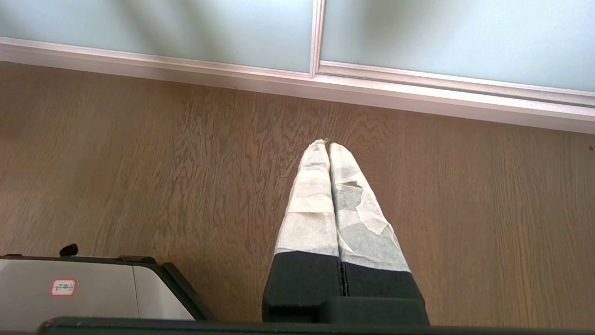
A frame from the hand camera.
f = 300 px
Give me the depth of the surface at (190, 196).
The camera is 72.3 centimetres from the surface at (190, 196).
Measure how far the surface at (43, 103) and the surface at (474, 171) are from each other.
Somewhere around 113.4 centimetres.
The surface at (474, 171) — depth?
Estimated at 74.4 centimetres.
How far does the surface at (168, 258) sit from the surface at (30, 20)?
roughly 61.8 centimetres
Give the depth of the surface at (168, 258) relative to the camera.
68.4 centimetres, roughly.
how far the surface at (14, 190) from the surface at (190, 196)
~43.3 centimetres
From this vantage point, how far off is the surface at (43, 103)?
Roughly 78.8 centimetres.
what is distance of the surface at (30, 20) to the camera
Close to 66.6 centimetres.
